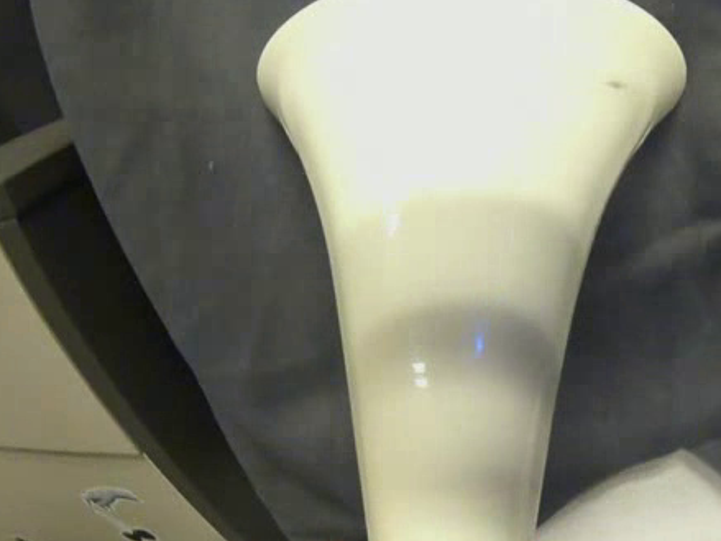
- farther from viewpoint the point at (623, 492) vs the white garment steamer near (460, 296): the point at (623, 492)
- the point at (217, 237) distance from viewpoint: 15.6 cm
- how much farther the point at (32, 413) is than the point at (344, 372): 7.1 cm
